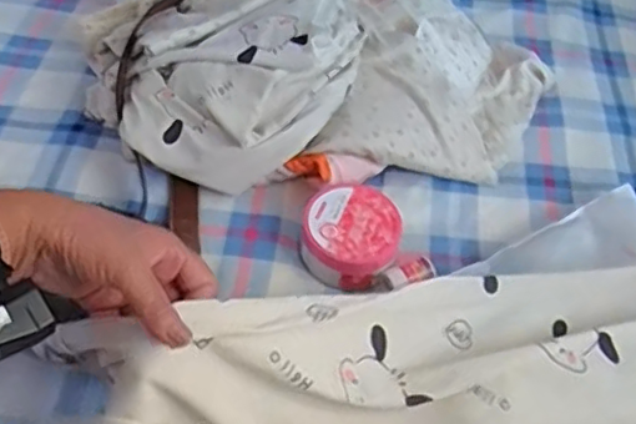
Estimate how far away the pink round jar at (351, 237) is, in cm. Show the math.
Edges: (349, 183), (349, 291)
Real size ≈ 10.0 cm
Size in pixels = 291 - 183 = 108 px
Focal length ≈ 740 px
Distance from the camera = focal length × real size / size in pixels = 740 × 10.0 / 108 = 68.5 cm
